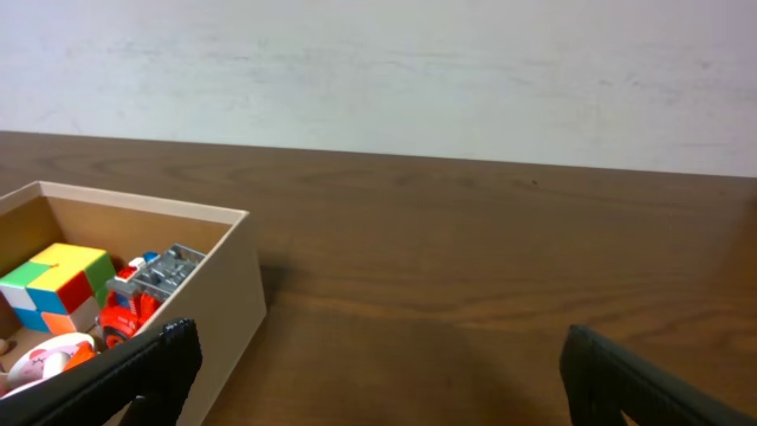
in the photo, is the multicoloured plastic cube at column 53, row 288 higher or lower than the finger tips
higher
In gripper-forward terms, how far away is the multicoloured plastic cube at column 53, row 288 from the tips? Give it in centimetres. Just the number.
15
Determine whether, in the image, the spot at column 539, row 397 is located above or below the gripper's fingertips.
below
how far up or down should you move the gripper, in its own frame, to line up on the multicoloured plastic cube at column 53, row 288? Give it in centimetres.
9 down
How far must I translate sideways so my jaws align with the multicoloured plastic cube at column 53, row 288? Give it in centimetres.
23 left
